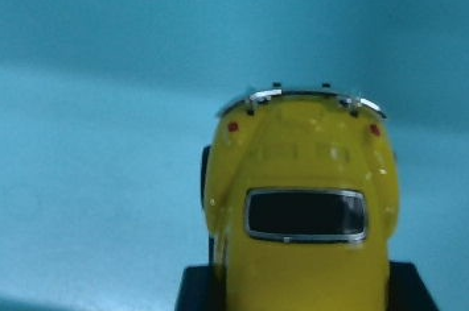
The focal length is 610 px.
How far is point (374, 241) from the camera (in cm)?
13.5
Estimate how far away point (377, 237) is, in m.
0.136
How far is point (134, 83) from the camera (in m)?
0.229
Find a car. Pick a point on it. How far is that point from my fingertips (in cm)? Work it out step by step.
Where the fingertips would meet: at (299, 303), depth ~ 16.0 cm
Car: at (297, 178), depth ~ 13.6 cm
Forward = object depth - fingertip depth = 13.6 - 16.0 = -2.4 cm
Right of the fingertips ~ -0.2 cm
Down from the fingertips ~ -3.7 cm
Total distance = sqrt(forward**2 + right**2 + down**2) = sqrt((-2.4)**2 + (-0.2)**2 + (-3.7)**2) = 4.4 cm
